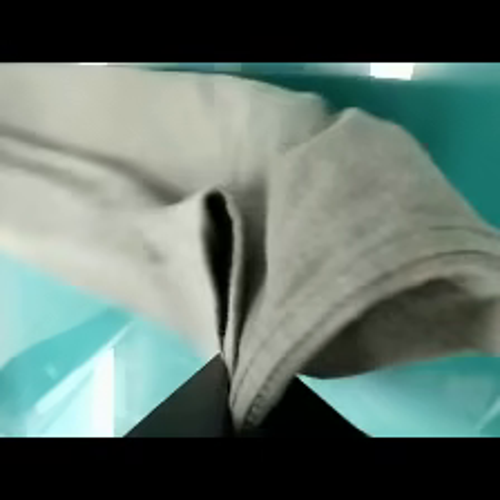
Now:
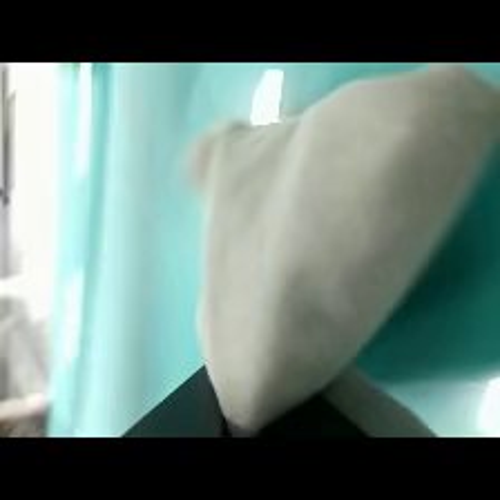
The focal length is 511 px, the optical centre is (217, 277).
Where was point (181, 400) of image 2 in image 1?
on the gripper
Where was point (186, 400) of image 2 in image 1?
on the gripper
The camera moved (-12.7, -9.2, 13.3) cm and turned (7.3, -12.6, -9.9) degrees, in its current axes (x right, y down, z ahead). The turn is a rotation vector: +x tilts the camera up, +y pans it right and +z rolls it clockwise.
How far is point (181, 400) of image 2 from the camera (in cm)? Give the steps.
Match in image 1: it moves with the camera, so can't triangulate
Depth by eye ≈ 14.6 cm
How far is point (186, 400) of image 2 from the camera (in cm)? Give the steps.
Match in image 1: it moves with the camera, so can't triangulate
Depth by eye ≈ 14.6 cm
